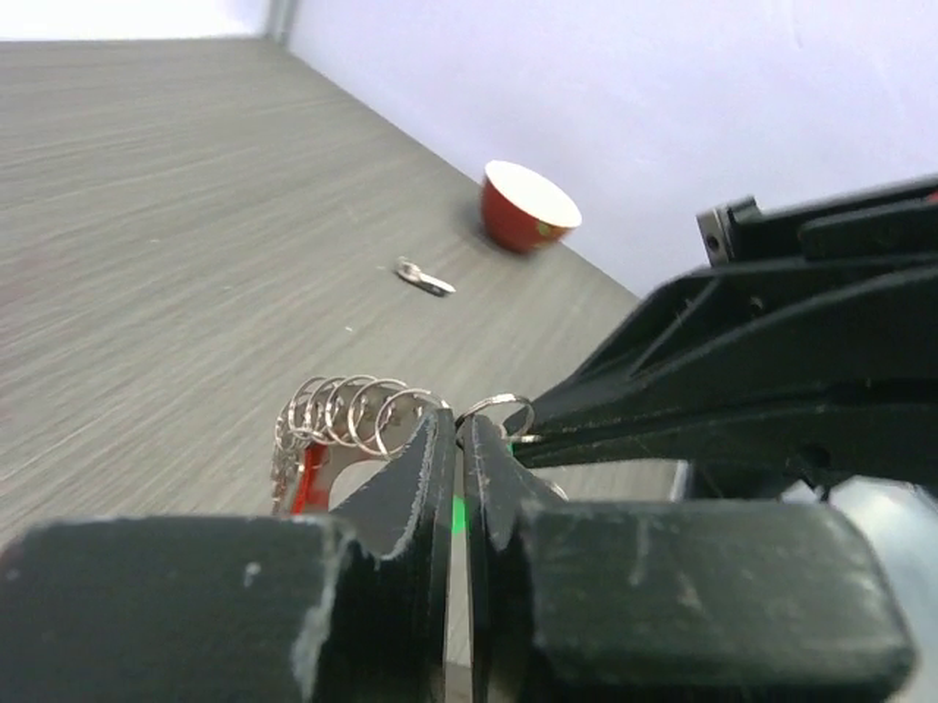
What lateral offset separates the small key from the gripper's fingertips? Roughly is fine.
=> 5 centimeters left
